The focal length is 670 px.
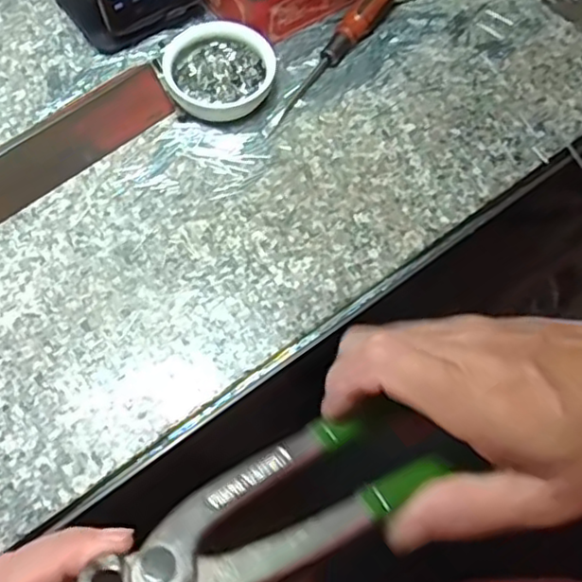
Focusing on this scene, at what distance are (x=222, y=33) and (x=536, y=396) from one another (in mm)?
312

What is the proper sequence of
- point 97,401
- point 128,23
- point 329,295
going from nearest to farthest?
point 97,401 < point 329,295 < point 128,23

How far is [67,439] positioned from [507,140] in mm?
332

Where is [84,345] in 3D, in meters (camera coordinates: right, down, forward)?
(-0.116, 0.031, 0.369)

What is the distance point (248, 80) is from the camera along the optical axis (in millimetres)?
439

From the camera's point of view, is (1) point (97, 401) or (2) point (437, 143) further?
(2) point (437, 143)

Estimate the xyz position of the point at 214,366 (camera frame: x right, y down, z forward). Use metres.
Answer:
(-0.043, 0.041, 0.370)

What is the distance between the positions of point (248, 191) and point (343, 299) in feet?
0.299

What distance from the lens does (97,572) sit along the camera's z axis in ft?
0.699

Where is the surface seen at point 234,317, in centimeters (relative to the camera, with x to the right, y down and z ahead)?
(-3.3, 1.4, 38.2)

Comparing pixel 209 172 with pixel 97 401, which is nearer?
pixel 97 401

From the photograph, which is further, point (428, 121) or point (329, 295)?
point (428, 121)

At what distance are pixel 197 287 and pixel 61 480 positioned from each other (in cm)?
12.5

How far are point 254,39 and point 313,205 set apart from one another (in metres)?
0.125

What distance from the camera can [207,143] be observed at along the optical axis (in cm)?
43.0

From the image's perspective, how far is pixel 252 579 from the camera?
0.760 ft

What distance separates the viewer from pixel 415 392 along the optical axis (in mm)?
250

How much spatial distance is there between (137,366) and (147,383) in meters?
0.011

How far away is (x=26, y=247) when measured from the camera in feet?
1.276

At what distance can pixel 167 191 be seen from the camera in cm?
41.4

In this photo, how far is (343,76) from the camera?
0.462 metres

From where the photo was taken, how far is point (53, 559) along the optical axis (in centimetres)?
21.4

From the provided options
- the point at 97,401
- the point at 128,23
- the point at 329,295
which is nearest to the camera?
the point at 97,401
